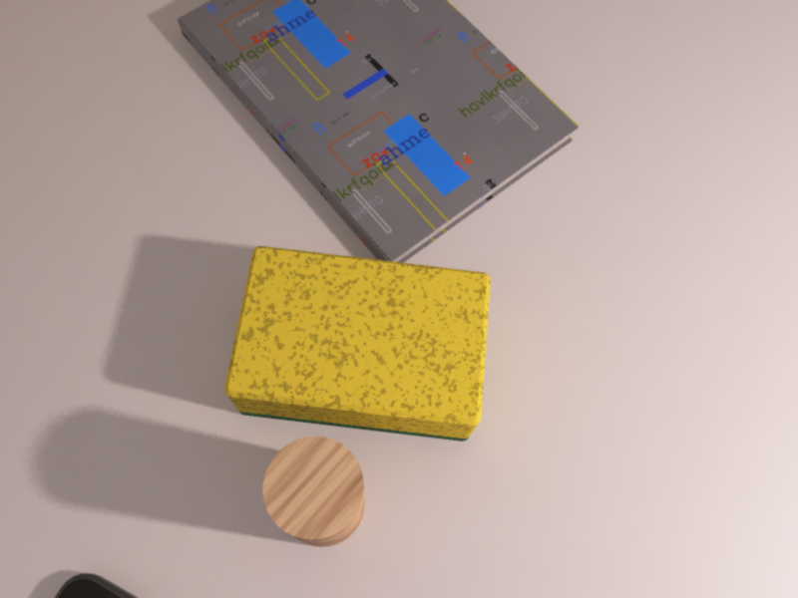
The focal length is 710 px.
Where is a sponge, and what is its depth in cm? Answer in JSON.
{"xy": [361, 344], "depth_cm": 30.3}
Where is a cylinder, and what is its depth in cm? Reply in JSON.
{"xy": [315, 490], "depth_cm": 25.7}
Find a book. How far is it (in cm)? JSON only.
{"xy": [383, 107], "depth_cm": 37.9}
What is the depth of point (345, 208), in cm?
35.6
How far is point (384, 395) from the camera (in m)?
0.295
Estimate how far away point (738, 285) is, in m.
0.363
